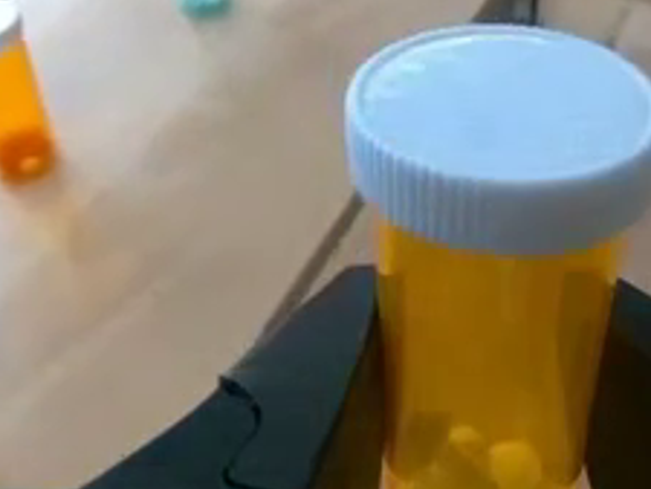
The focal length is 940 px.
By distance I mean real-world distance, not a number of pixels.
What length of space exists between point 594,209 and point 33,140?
27.9 cm

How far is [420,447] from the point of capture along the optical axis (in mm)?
99

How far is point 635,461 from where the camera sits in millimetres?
84

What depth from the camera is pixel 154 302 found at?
0.29 meters

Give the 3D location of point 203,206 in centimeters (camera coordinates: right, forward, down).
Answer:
(-4.0, 32.0, -1.3)

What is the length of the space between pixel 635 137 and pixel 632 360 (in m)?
0.02

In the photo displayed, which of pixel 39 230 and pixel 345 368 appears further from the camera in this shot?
pixel 39 230

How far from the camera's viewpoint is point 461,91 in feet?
0.28

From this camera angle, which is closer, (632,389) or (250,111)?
(632,389)

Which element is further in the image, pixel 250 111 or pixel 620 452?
pixel 250 111

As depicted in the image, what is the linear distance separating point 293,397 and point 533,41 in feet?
0.14

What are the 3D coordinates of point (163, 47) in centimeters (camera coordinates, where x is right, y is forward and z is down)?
(-6.6, 38.5, -8.1)

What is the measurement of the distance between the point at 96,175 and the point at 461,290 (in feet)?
0.88

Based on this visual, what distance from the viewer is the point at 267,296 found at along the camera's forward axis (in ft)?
0.96

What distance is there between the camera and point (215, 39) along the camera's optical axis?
15.22 inches

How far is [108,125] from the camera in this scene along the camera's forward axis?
35.2cm

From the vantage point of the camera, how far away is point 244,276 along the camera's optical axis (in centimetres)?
29.9

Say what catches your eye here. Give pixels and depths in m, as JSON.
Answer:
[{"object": "shelf", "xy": [172, 175], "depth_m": 0.332}, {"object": "orange-yellow medicine bottle", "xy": [499, 348], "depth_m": 0.087}]
